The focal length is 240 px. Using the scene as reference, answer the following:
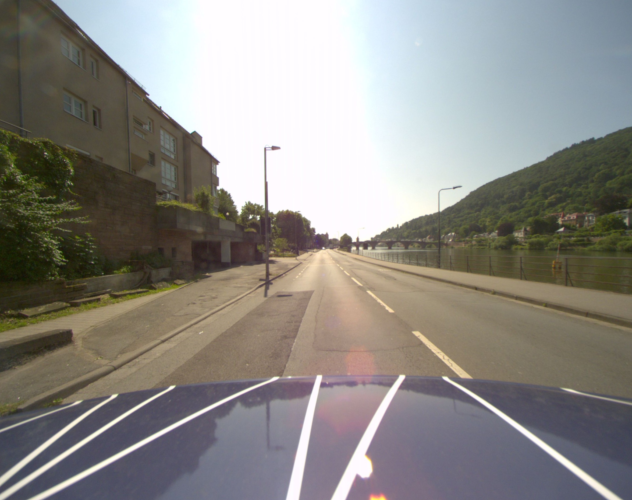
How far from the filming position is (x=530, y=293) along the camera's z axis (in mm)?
9359

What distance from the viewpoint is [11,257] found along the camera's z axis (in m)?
5.79

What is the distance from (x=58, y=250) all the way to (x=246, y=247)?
2224cm

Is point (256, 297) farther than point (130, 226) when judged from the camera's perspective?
No

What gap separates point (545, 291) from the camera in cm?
968

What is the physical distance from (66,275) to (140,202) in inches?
186

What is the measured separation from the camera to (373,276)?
17.4 meters

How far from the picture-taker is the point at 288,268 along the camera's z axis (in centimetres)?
2425

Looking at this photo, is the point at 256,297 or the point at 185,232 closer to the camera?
the point at 256,297

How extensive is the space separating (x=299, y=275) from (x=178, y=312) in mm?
10800

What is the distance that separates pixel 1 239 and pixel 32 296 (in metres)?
1.79

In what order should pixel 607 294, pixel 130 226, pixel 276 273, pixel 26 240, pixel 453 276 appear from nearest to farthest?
1. pixel 26 240
2. pixel 607 294
3. pixel 130 226
4. pixel 453 276
5. pixel 276 273

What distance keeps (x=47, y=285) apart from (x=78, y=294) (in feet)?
3.25

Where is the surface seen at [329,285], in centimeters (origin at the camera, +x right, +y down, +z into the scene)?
(68, 181, 1260)

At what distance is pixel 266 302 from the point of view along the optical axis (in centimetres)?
837

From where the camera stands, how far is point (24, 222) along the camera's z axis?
593 cm

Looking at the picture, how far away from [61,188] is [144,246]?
4.39 meters

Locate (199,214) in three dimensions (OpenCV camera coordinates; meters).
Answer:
(-7.20, -2.15, 15.23)

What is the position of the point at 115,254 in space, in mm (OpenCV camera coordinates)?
(-8389, 190, 10382)

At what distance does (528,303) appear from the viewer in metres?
7.83

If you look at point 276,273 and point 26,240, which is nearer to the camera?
point 26,240

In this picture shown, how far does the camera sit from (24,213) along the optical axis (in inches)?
251

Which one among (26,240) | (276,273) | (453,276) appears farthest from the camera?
(276,273)
